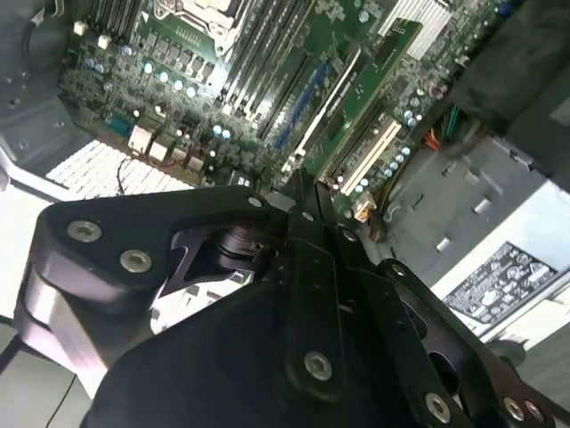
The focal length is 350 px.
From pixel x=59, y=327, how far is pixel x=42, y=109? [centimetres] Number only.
25.6
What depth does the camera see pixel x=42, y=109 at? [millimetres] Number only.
265
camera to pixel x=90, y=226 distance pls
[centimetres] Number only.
7.5
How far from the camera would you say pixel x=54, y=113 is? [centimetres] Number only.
27.6
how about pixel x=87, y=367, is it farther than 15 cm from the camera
No.
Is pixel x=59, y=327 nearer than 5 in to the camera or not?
Yes.
